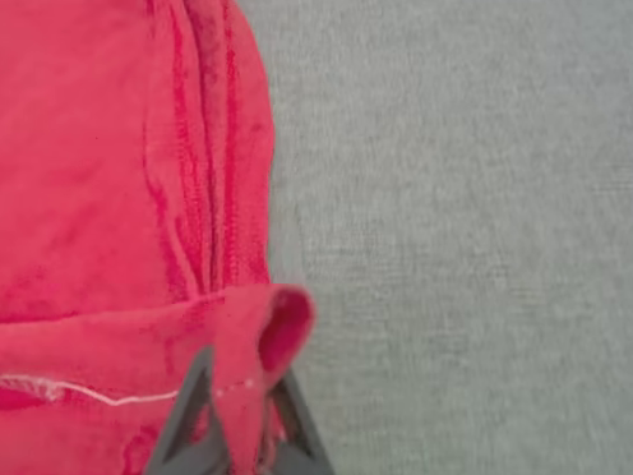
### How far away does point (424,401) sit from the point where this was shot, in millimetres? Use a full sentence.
The distance from the camera to point (424,401) is 178 millimetres.

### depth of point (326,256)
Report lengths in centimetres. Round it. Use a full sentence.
The distance from the camera to point (326,256) is 20 centimetres.

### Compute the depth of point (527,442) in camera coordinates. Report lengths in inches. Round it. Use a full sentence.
Point (527,442) sits 7 inches from the camera.

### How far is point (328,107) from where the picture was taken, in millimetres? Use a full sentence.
The estimated depth of point (328,107) from the camera is 233 millimetres.

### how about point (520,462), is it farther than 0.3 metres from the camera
No

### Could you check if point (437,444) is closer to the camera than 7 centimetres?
No

